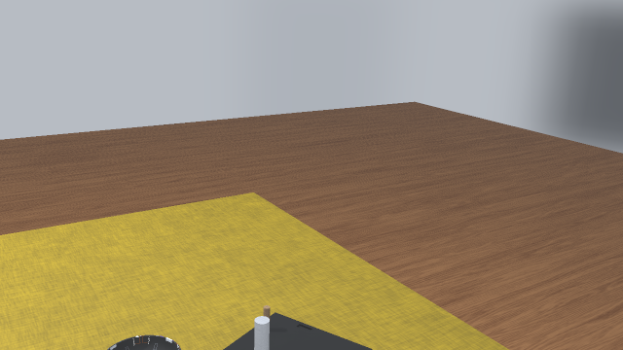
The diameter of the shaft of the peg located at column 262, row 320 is 1.8cm.
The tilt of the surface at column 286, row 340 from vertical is 90 degrees.
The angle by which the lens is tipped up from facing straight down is 73 degrees.
